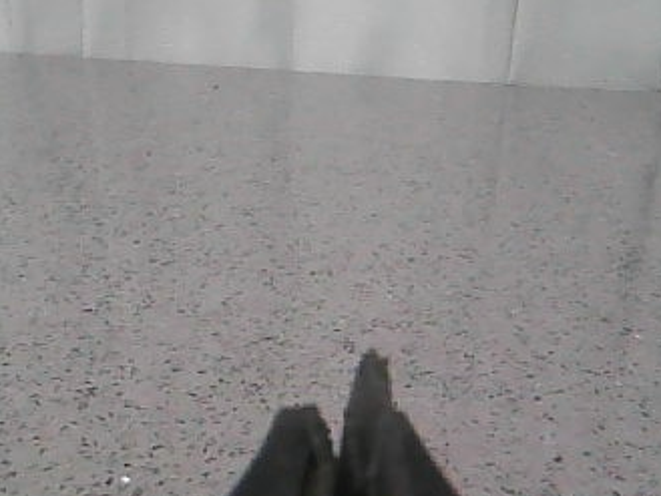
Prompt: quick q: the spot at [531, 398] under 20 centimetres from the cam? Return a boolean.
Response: False

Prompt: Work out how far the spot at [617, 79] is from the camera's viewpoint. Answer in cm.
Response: 71.3 centimetres

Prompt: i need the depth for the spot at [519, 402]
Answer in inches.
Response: 12.1 inches

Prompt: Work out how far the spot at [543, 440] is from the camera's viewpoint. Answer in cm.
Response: 28.9 centimetres

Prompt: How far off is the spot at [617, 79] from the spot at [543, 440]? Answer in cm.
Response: 48.3 centimetres

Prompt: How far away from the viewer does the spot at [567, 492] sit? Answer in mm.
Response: 266 millimetres

